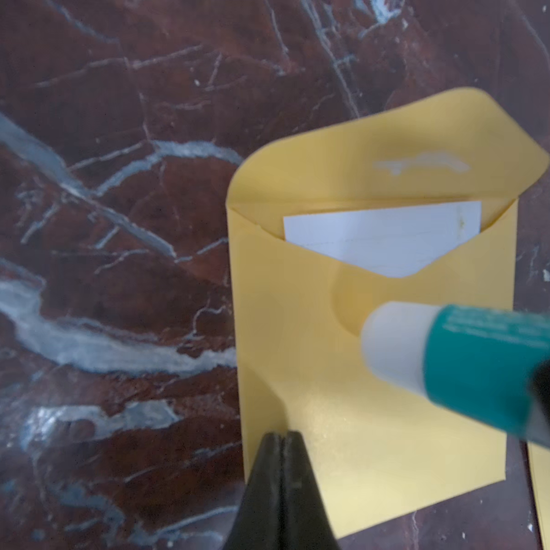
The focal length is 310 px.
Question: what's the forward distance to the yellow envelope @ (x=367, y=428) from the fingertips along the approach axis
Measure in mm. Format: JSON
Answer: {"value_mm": 12}

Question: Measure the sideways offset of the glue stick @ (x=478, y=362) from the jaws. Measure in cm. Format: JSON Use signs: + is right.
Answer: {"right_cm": 3.8}

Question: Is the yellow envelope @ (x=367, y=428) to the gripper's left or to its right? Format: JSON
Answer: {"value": "right"}

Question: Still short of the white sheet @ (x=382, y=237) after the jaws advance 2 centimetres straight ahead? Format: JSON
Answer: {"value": true}

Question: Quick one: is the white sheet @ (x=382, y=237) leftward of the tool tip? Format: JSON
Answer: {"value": false}

